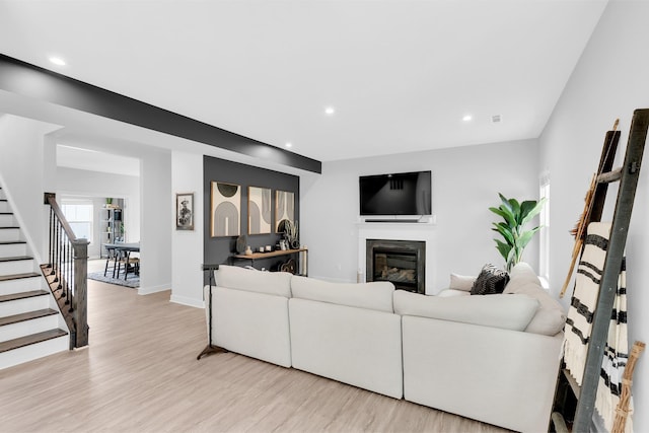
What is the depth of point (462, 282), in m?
3.834
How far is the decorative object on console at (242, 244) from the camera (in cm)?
530.9
